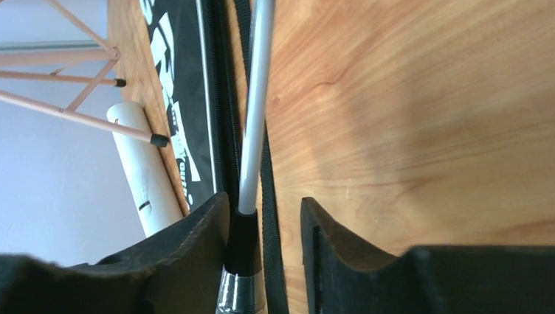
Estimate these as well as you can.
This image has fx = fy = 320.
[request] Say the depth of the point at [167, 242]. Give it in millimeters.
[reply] ~87mm
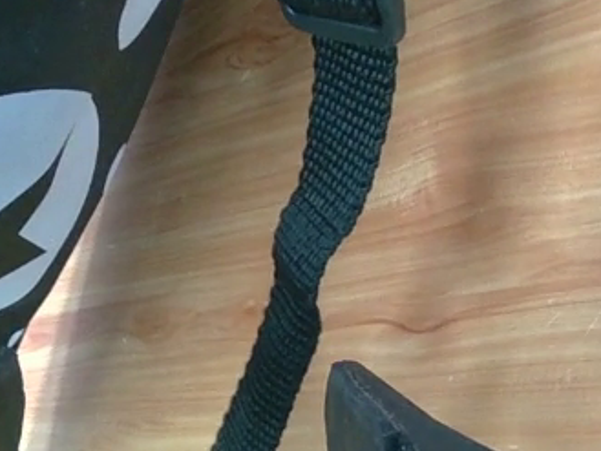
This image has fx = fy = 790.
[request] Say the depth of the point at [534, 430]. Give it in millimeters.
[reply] ~203mm
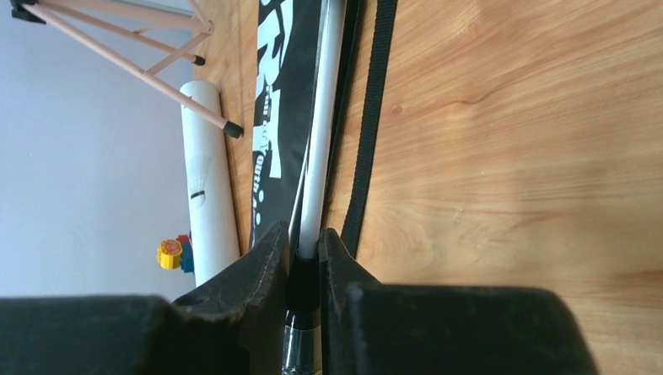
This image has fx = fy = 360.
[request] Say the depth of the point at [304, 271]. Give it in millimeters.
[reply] ~122mm
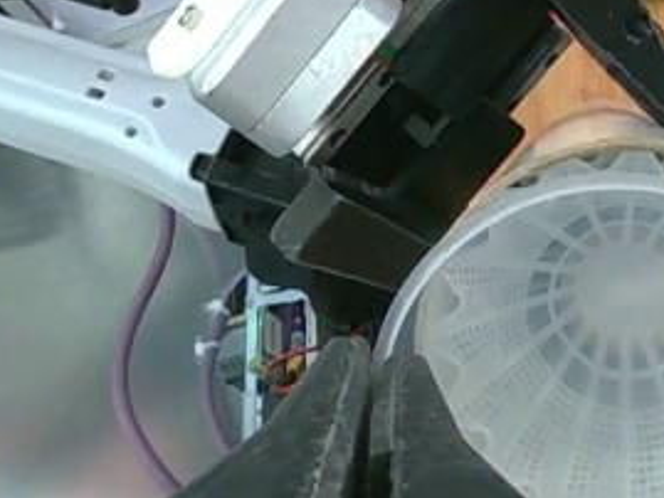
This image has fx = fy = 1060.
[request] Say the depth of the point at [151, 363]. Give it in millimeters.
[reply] ~635mm
